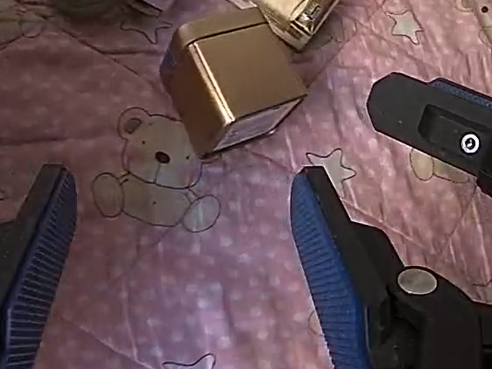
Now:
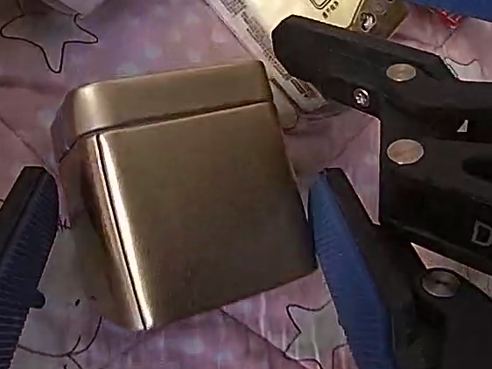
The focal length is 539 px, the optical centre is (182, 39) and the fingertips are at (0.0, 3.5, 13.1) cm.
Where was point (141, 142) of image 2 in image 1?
[210, 45]
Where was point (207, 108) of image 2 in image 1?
[245, 27]
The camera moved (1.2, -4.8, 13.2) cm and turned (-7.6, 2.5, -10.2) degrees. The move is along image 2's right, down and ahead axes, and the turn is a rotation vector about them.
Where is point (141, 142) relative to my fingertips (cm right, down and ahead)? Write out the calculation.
Match in image 1: (210, 45)
Lens distortion: small
Without the rotation = (210, 45) rotated by (7.6, -2.5, 10.2) degrees = (192, -24)
Disparity in y = -24 - 142 = -166 px
Pixels from centre = -24 - 39 = -63 px
Depth = (focal length * move down - pixels from centre * move ahead) / disparity = (539 * (-4.8) - (-63) * 13.2) / (-166) = (-2587.2 - (-831.6)) / (-166) = -1755.6 / (-166) = 10.6 cm
Right of the camera = (x - centre x) * depth / focal length = (141 - 182) * 10.6 / 539 = -0.8 cm
Down from the camera = (y - centre y) * depth / focal length = (142 - 39) * 10.6 / 539 = 2.0 cm
Offset = (right, down, depth) - fingertips = (-0.8, 2.0, 10.6) - (0.0, 3.5, 13.1) = (-0.8, -1.5, -2.5) cm
Between the fingers? no
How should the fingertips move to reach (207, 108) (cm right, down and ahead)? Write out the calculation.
Match in image 1: (245, 27)
Lens distortion: small
Without the rotation = (245, 27) rotated by (7.6, -2.5, 10.2) degrees = (229, -35)
Disparity in y = -35 - 108 = -143 px
Pixels from centre = -35 - 39 = -74 px
Depth = (focal length * move down - pixels from centre * move ahead) / disparity = (539 * (-4.8) - (-74) * 13.2) / (-143) = (-2587.2 - (-976.8)) / (-143) = -1610.4 / (-143) = 11.3 cm
Right of the camera = (x - centre x) * depth / focal length = (207 - 182) * 11.3 / 539 = 0.5 cm
Down from the camera = (y - centre y) * depth / focal length = (108 - 39) * 11.3 / 539 = 1.4 cm
Offset = (right, down, depth) - fingertips = (0.5, 1.4, 11.3) - (0.0, 3.5, 13.1) = (0.5, -2.1, -1.8) cm
Between the fingers? no
